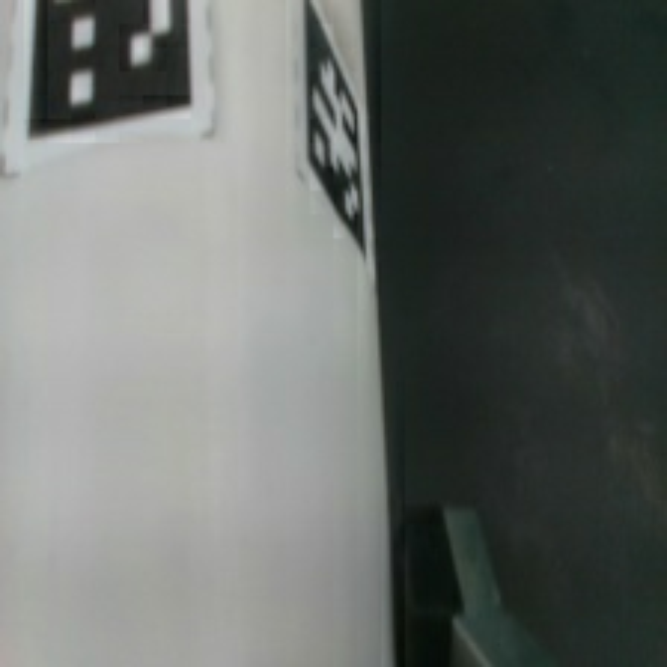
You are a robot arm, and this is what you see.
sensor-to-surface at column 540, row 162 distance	0.147 m
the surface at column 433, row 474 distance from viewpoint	0.109 m
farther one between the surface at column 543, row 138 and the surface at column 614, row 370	the surface at column 543, row 138
